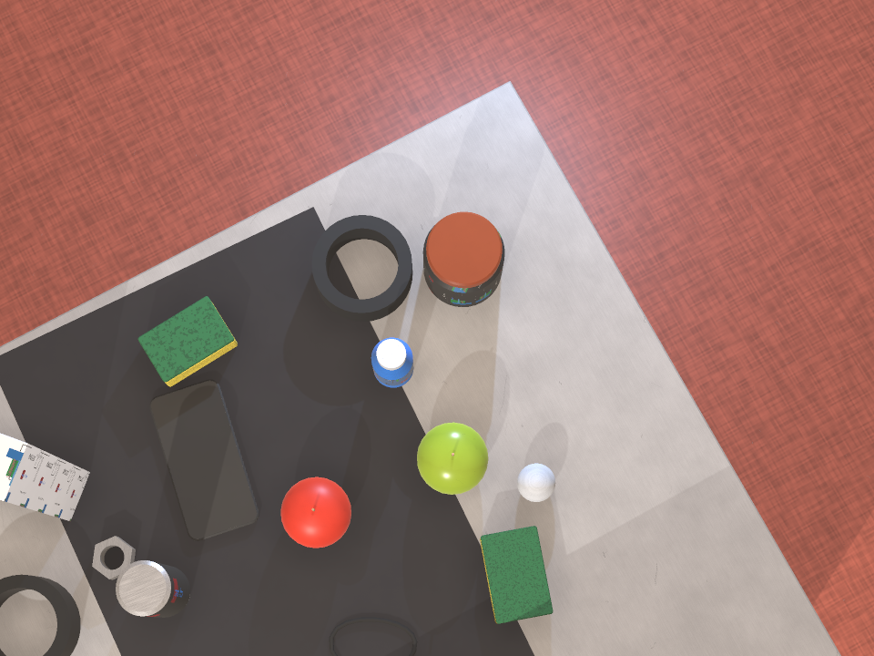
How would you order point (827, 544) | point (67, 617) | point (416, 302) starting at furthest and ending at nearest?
point (827, 544), point (416, 302), point (67, 617)

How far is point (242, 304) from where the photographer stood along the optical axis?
5.738 feet

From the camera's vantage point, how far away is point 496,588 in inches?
65.42

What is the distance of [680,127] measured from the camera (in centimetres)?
260.7

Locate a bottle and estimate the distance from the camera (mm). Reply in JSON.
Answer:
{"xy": [392, 362], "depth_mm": 1646}

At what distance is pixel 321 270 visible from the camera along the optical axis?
1707mm

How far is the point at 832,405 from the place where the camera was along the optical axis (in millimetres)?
2526

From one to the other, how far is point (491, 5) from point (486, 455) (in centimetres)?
116.8

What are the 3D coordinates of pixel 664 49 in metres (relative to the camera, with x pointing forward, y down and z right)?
(2.631, -0.447, 0.365)

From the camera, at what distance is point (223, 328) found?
1.71 metres

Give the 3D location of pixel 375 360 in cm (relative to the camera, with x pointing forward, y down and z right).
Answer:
(166.5, 3.3, -6.3)

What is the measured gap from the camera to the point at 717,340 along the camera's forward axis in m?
2.54

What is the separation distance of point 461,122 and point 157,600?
0.61 metres

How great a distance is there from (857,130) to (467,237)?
1.16 meters

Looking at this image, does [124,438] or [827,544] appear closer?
[124,438]

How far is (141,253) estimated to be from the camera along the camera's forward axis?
2.57 m

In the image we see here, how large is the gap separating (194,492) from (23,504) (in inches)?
9.26

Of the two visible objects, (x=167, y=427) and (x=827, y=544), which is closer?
(x=167, y=427)

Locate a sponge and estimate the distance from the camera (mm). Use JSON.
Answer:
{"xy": [516, 575], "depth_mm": 1664}
